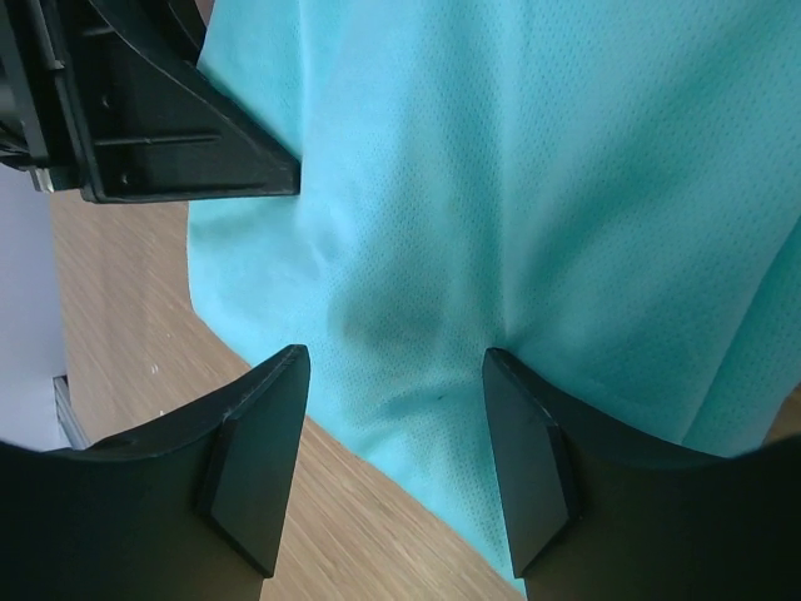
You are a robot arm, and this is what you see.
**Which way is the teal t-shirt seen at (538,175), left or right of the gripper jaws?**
Right

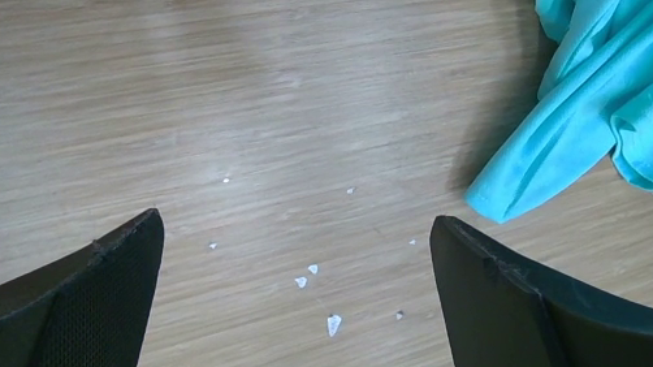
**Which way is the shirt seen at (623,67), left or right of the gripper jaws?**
Right

